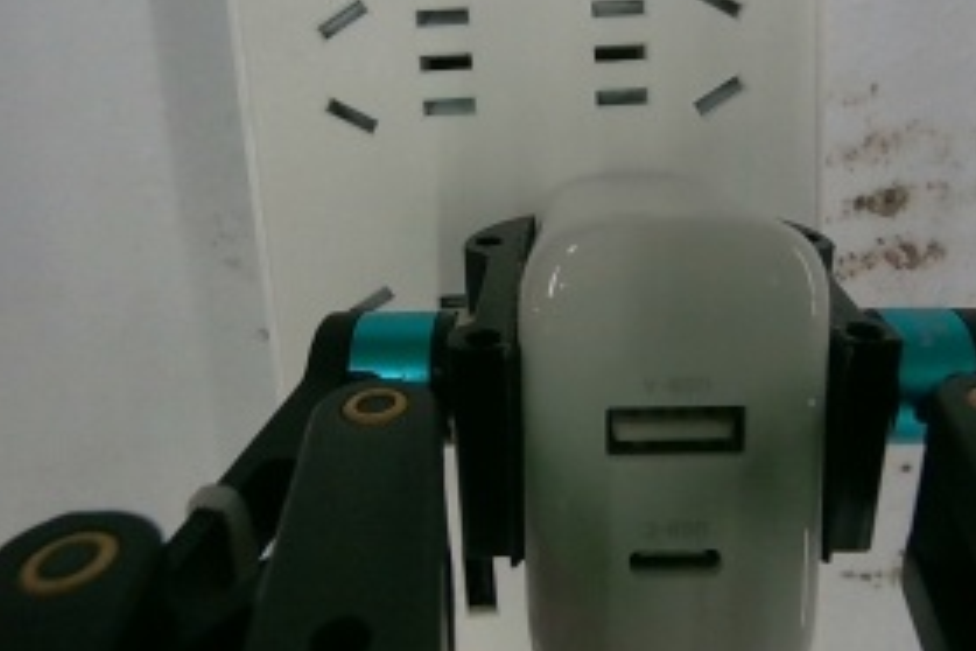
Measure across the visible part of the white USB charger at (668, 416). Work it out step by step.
True size ≈ 3.1 cm
Opposite edges: (522, 416), (823, 416)
Size in pixels = 823 − 522 = 301 px
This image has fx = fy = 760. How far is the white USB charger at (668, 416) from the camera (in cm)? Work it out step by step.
Distance from the camera = focal length × true size / size in pixels = 760 × 3.1 / 301 = 7.8 cm
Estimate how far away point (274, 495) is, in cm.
7.2
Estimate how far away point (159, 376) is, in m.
0.14
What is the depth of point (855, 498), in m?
0.08
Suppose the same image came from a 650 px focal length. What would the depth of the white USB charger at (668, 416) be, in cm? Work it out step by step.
Distance from the camera = focal length × true size / size in pixels = 650 × 3.1 / 301 = 6.7 cm
